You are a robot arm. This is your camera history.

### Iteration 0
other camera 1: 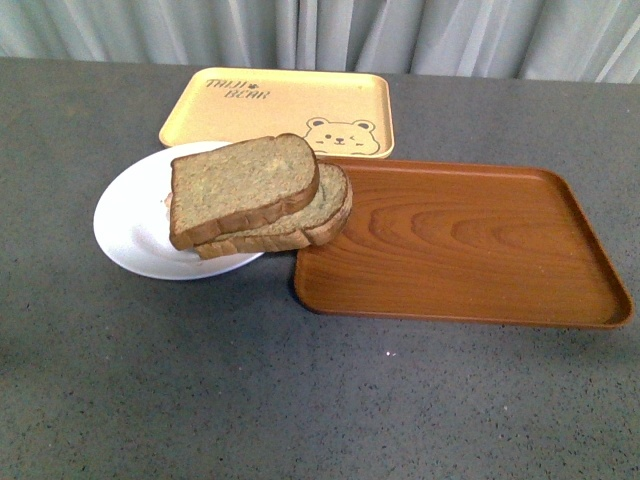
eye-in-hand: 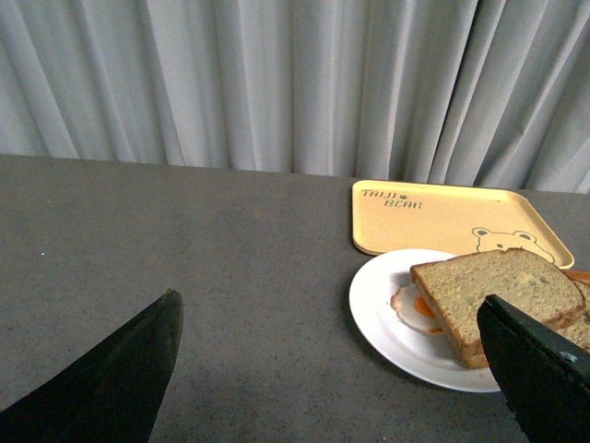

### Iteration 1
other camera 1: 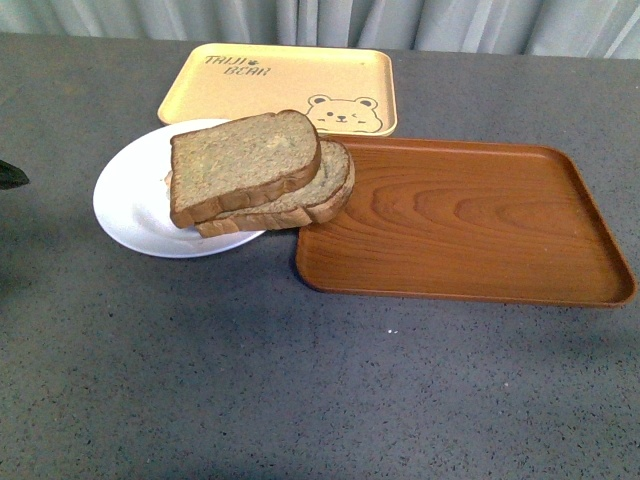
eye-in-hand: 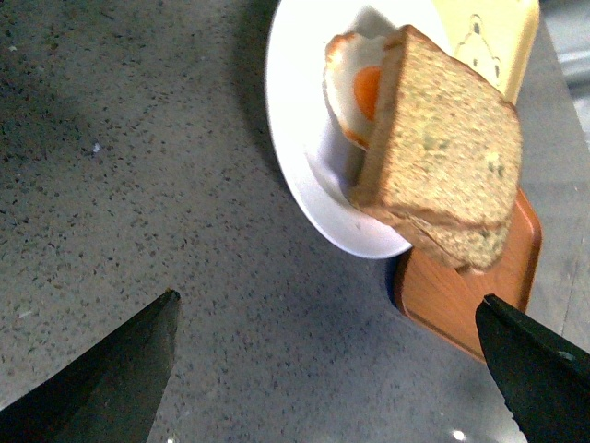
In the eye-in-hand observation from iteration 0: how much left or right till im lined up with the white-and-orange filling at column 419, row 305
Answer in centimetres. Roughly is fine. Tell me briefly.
That's 13 centimetres right.
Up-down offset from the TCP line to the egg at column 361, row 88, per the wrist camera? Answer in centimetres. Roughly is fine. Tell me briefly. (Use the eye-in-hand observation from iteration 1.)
Jog 3 centimetres up.
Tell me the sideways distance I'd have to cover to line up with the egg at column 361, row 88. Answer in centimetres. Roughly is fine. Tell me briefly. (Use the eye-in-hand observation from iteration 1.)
Best guess: 4 centimetres right.
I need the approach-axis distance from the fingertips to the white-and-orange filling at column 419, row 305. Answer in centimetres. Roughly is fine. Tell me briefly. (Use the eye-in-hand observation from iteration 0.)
23 centimetres forward.
